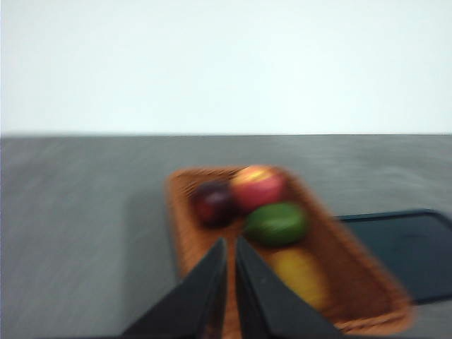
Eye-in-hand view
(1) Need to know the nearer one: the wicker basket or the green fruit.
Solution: The wicker basket, I think.
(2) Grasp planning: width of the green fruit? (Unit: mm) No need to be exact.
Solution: roughly 53 millimetres
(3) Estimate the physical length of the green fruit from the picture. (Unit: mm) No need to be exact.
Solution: Probably 76 millimetres.
